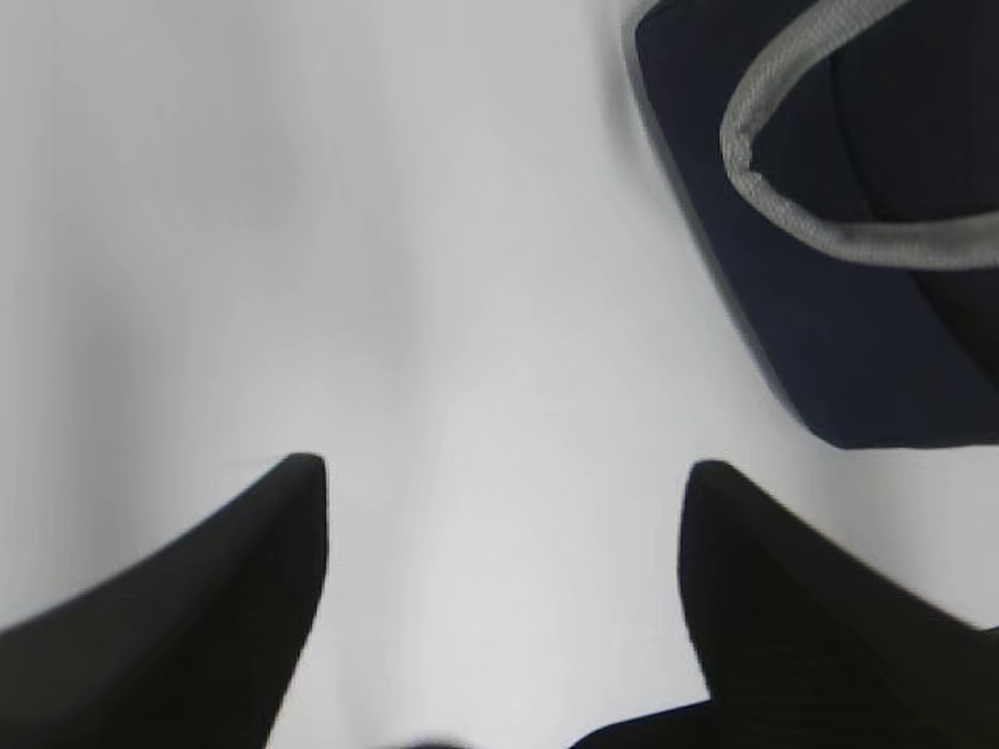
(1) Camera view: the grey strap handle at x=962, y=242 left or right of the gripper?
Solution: Compared with the jaws, the grey strap handle at x=962, y=242 is off to the right.
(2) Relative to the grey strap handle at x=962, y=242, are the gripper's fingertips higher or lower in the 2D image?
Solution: In the 2D image, the gripper's fingertips appear lower than the grey strap handle at x=962, y=242.
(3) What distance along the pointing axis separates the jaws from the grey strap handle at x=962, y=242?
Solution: The forward offset of the grey strap handle at x=962, y=242 from the gripper's fingertips along the gripper's pointing direction is 151mm.
